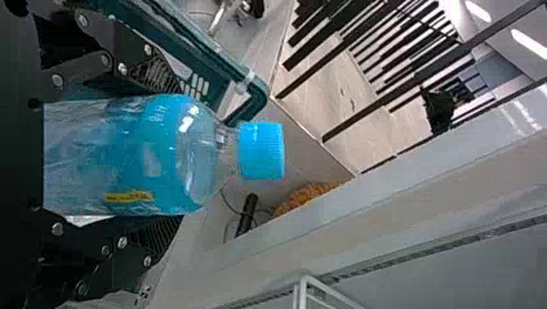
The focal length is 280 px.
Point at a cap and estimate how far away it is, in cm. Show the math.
Location: (261, 144)
Edges: (261, 122), (261, 179)
Apparent span = 179 - 122 = 57 px
Physical span ≈ 3.4 cm
Distance = focal length × physical span / apparent span = 280 × 3.4 / 57 = 16.7 cm
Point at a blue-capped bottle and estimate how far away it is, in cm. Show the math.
Location: (156, 155)
Edges: (165, 95), (165, 214)
Apparent span = 214 - 95 = 119 px
Physical span ≈ 6.3 cm
Distance = focal length × physical span / apparent span = 280 × 6.3 / 119 = 14.8 cm
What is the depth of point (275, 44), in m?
1.487
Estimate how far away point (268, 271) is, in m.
0.343
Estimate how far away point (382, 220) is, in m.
0.257
